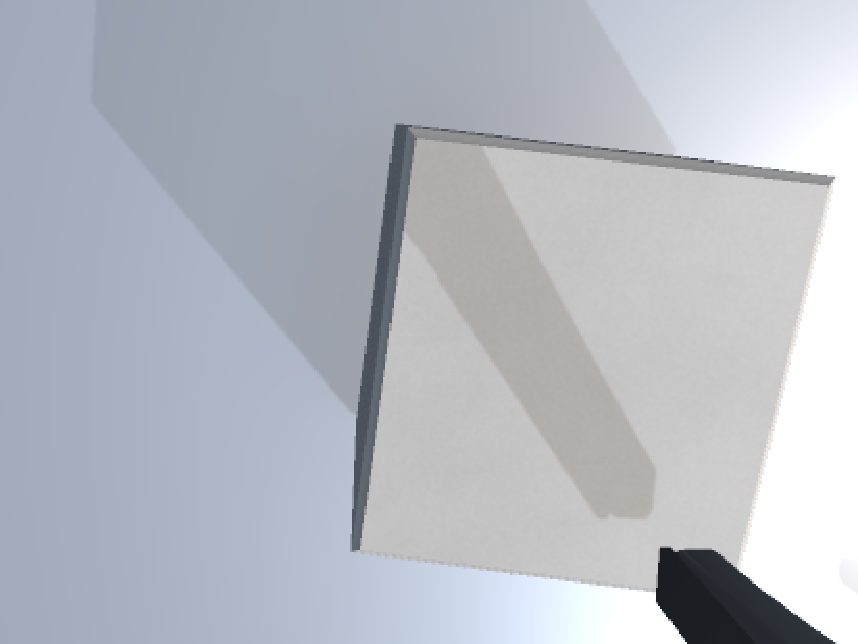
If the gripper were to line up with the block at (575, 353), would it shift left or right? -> Right.
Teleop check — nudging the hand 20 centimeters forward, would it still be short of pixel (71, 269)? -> No.
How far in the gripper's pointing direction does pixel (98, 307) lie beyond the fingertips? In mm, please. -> 82 millimeters.
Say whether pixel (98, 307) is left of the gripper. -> Yes.
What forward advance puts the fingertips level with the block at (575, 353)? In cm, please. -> 0.8 centimeters.
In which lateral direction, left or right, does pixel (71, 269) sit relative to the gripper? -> Left.
